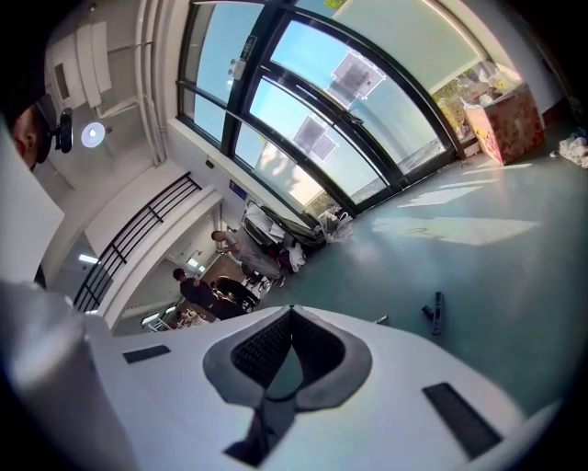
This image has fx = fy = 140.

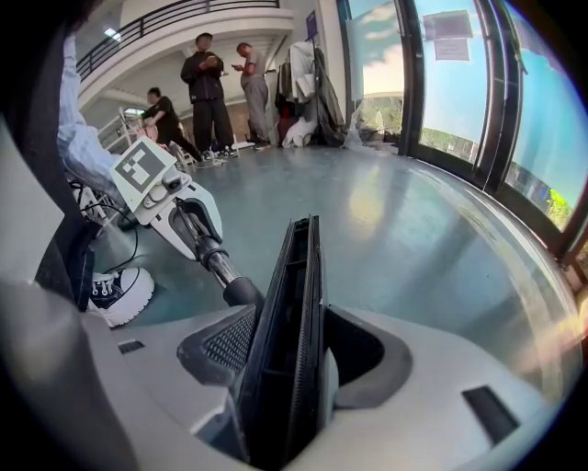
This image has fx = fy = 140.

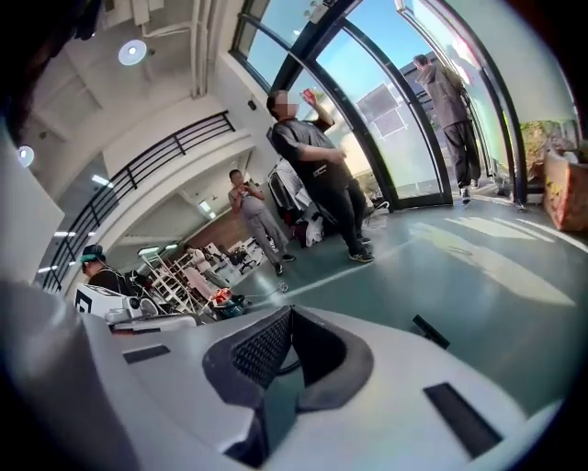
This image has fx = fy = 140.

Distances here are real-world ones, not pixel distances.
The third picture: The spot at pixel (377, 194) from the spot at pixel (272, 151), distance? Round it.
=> Approx. 2.0 m
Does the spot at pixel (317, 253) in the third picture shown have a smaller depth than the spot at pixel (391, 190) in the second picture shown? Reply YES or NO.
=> NO
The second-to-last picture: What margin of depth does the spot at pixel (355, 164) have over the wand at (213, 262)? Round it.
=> Approx. 0.6 m
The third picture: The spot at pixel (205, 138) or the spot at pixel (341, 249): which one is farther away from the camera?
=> The spot at pixel (205, 138)
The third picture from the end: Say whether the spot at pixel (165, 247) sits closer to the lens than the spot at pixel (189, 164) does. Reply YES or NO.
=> YES
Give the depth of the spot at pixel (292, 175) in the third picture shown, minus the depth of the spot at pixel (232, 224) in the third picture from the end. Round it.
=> -1.9 m
